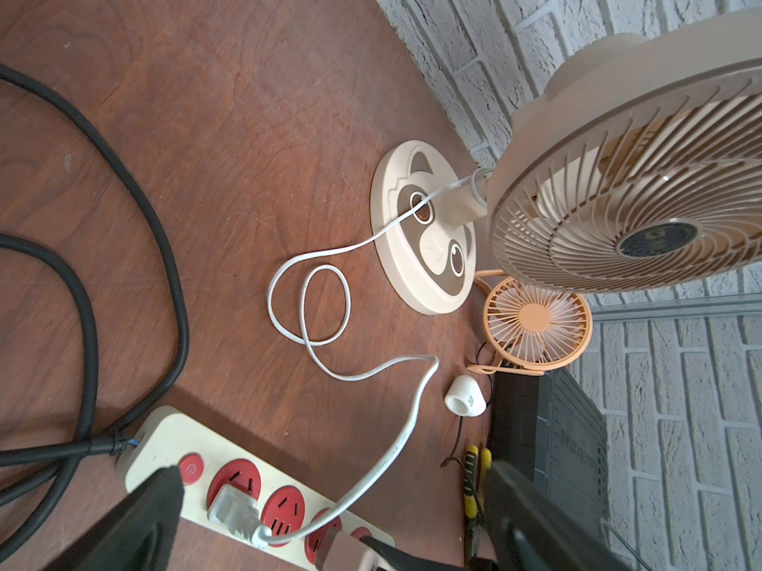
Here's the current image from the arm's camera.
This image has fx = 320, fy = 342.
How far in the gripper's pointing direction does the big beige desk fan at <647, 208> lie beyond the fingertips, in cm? 16.9 cm
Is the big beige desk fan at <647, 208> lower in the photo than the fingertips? no
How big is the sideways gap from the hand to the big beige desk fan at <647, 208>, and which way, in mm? 225 mm to the right
